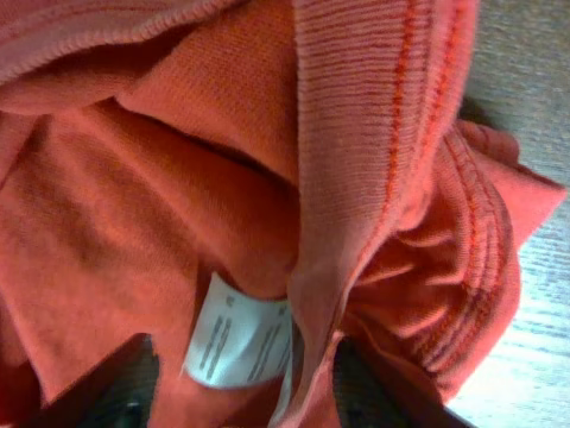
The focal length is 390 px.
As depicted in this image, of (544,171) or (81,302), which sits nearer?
(81,302)

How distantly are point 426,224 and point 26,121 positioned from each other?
10.1cm

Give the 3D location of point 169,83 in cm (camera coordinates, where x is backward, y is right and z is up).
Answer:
(-7.2, -2.2, 2.5)

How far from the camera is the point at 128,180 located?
88 millimetres

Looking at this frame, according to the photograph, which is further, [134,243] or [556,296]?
[556,296]

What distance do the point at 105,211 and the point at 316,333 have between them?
0.190 ft

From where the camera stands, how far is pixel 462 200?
0.099 m

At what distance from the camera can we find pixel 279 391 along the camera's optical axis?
106 mm

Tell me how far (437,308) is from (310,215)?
0.180 feet

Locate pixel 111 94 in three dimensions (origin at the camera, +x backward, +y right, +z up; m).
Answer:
(-0.076, -0.036, 0.025)

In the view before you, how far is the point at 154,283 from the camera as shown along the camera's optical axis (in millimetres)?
96

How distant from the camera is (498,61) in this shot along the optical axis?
0.131 meters

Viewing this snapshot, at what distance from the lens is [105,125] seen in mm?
81

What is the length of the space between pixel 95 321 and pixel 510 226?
0.111 m

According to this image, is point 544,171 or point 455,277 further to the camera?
point 544,171

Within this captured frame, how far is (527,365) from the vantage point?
19.4 cm

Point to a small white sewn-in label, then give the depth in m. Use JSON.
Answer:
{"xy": [228, 339], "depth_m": 0.095}

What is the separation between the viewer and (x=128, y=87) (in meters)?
0.074
